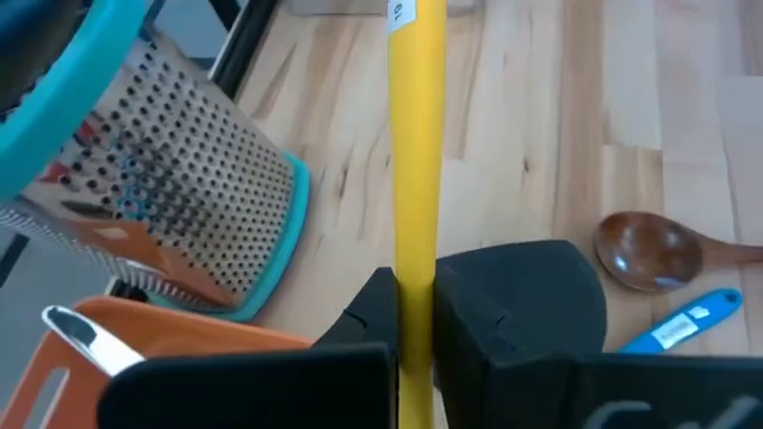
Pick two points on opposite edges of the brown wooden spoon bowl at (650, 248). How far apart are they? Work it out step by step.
True size ≈ 4.9 cm
Edge pixels: (664, 292), (684, 225)
Size in the image = √((684 - 664)² + (292 - 225)²) = 70 px
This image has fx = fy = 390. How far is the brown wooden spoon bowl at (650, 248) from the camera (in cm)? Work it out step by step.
Depth = focal length × true size / size in the image = 390 × 4.9 / 70 = 27.3 cm
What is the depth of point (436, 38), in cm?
8.3
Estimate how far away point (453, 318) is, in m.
0.080
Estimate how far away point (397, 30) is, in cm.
8.4
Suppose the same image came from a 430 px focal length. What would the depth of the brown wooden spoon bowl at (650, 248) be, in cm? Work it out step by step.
Depth = focal length × true size / size in the image = 430 × 4.9 / 70 = 30.1 cm
